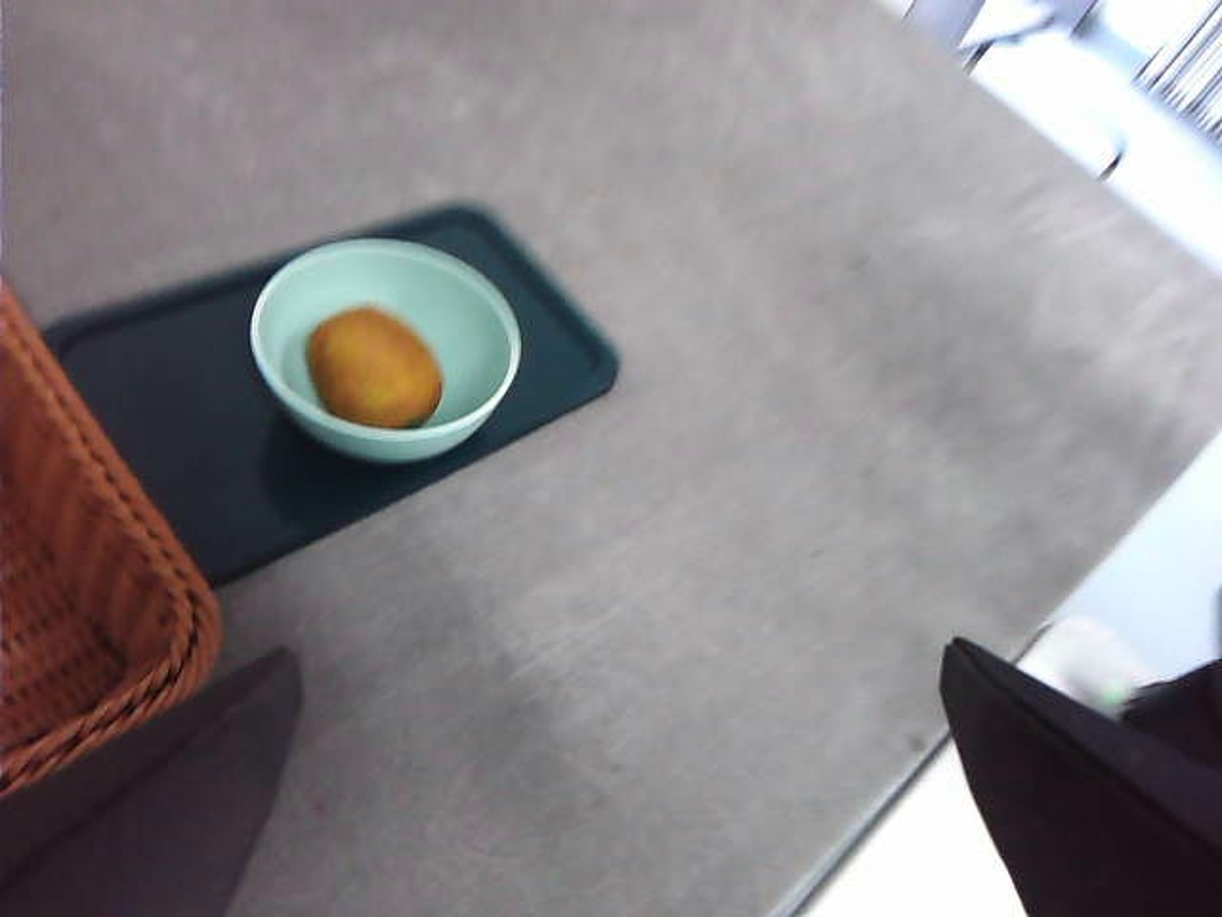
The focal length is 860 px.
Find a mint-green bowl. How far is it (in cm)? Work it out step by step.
Position in the image: (443, 297)
Edge pixels: (299, 259), (473, 433)
Span in pixels = sqrt((473 - 299)^2 + (433 - 259)^2) = 246 px
Physical span ≈ 12.4 cm
Depth = focal length * physical span / span in pixels = 860 * 12.4 / 246 = 43.3 cm
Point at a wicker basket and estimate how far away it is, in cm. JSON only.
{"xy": [107, 610], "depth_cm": 33.6}
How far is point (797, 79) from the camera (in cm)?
76.6
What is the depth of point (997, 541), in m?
0.52
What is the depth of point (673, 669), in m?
0.42
